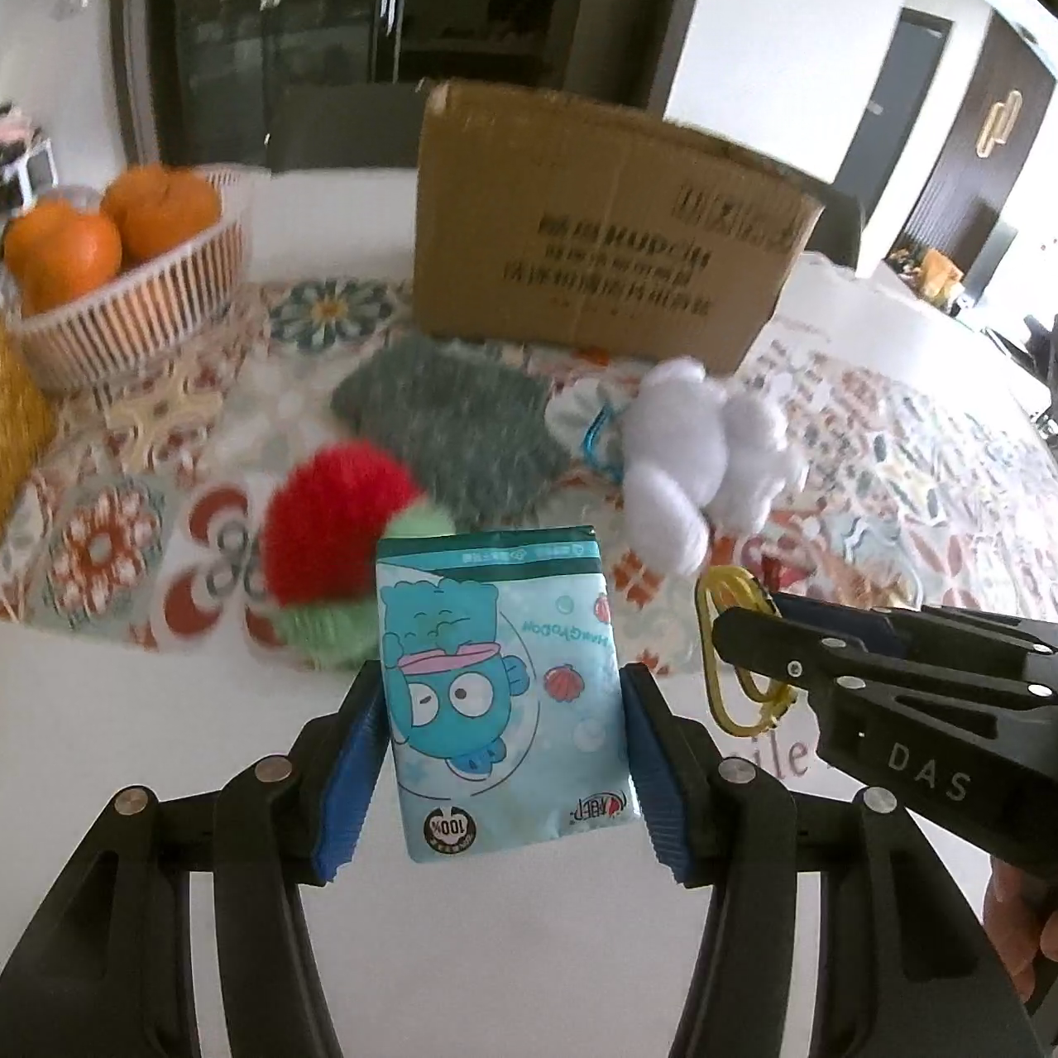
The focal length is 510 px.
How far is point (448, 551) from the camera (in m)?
0.113
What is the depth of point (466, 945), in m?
0.149
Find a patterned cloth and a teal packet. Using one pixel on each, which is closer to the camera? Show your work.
Patterned cloth: pixel (130, 540), depth ≈ 21.4 cm
Teal packet: pixel (498, 645), depth ≈ 10.6 cm
Compare the depths: 10.6 < 21.4
Answer: teal packet
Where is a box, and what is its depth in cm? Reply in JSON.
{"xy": [581, 223], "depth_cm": 23.8}
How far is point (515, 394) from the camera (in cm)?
25.2
